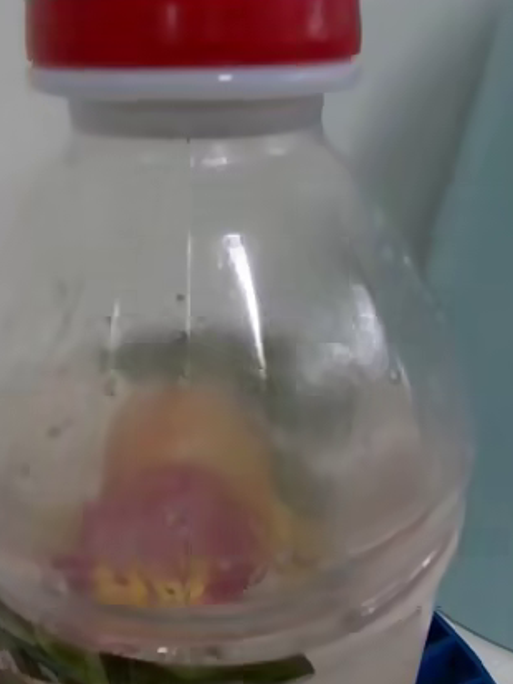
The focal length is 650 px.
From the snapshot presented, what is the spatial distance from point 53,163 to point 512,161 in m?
0.16

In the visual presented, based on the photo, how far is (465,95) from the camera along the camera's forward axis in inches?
11.06

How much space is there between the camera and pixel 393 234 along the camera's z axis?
0.30 meters

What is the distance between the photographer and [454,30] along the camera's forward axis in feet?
0.87

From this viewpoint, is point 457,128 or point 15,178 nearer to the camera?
point 15,178

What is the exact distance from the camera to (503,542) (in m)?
0.23

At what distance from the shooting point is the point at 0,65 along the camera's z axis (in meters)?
0.23

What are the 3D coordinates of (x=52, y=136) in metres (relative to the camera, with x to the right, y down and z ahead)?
(-0.077, -0.077, 0.246)

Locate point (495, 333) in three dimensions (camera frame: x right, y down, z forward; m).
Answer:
(0.075, -0.002, 0.210)

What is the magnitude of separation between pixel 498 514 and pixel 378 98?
167mm

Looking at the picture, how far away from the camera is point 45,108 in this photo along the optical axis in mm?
241

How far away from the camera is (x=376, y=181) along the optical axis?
0.29m

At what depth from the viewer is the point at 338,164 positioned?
0.28 m

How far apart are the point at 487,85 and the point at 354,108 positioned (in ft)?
0.22

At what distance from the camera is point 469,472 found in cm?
22.4

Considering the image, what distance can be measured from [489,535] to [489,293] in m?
0.09

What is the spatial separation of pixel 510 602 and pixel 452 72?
206 millimetres

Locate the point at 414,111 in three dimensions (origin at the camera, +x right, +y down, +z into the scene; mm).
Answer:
(64, -93, 279)

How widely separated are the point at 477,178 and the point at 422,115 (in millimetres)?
77
